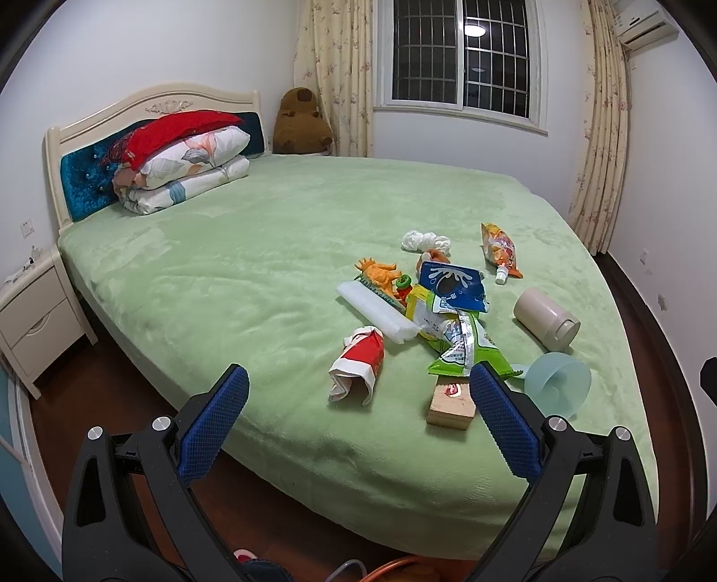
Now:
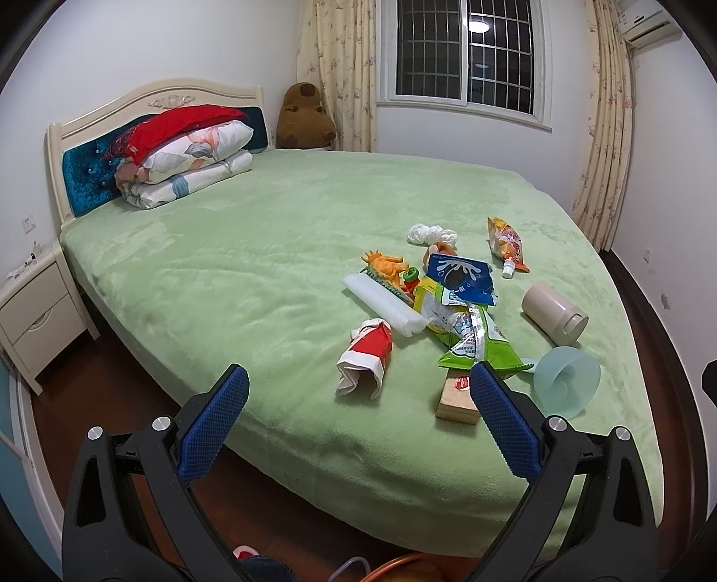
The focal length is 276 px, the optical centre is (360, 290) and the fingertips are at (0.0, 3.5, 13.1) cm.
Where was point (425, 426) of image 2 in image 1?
[416, 432]
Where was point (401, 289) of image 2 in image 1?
[394, 297]
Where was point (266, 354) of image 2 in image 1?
[262, 361]
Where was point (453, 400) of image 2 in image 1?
[442, 406]
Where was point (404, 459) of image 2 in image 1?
[395, 463]
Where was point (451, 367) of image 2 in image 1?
[441, 374]
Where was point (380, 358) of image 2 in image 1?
[371, 366]
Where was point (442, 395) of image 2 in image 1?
[432, 401]
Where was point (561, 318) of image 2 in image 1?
[553, 324]
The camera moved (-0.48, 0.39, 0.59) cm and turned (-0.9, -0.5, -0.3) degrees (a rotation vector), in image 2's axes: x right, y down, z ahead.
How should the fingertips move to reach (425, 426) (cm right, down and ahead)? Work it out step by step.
Same point in image 1: (416, 432)
Lens distortion: too large to triangulate
Depth ~ 19.0 cm
Right of the camera ~ 5.1 cm
Down from the camera ~ 10.5 cm
Offset = (right, down, depth) - fingertips = (5.1, 10.5, 19.0) - (0.0, 3.5, 13.1) = (5.1, 7.0, 5.9) cm
Between the fingers? no
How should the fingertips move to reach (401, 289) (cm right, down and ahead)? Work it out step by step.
Same point in image 1: (394, 297)
Lens distortion: small
Without the rotation = (394, 297) rotated by (0.9, 0.5, 0.3) degrees = (396, 293)
Shift in x = 396 - 401 = -5 px, too small to triangulate
Depth ~ 32.3 cm
Right of the camera = (x - centre x) * depth / focal length = (401 - 360) * 32.3 / 276 = 4.8 cm
Down from the camera = (y - centre y) * depth / focal length = (289 - 290) * 32.3 / 276 = -0.1 cm
Offset = (right, down, depth) - fingertips = (4.8, -0.1, 32.3) - (0.0, 3.5, 13.1) = (4.8, -3.6, 19.2) cm
Between the fingers? no
